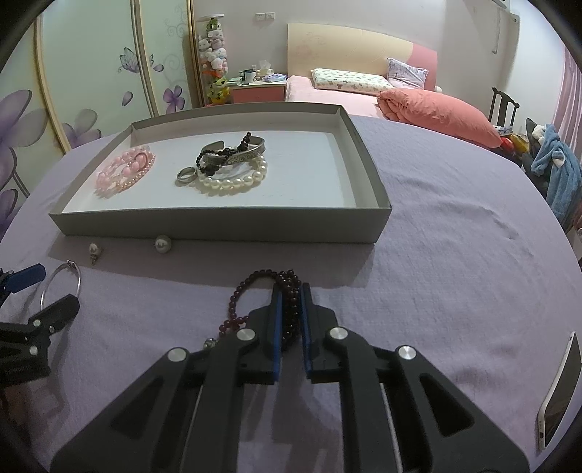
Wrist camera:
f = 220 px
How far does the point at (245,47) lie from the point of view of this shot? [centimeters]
Roughly 141.8 cm
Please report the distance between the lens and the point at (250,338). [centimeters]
Roughly 7.3 cm
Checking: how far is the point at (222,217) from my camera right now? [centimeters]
Roughly 12.9 cm
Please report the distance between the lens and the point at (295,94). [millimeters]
Roughly 1271 mm
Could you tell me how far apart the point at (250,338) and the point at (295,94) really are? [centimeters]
Roughly 155.6 cm
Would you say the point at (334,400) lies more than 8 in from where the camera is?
No
